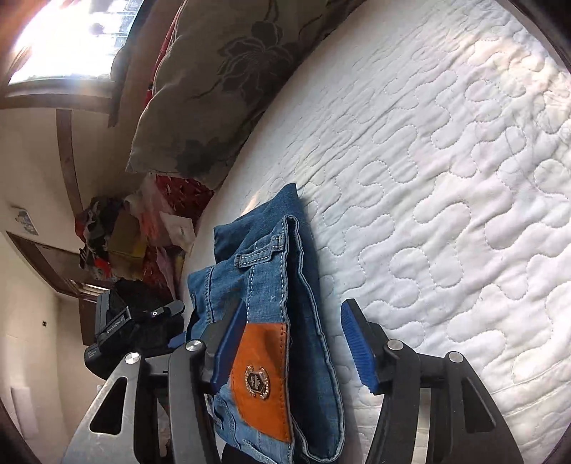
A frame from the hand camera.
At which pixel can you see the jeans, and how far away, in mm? 282,286, 134 millimeters
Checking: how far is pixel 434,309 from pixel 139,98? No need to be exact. 941 millimeters.
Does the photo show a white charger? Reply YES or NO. NO.
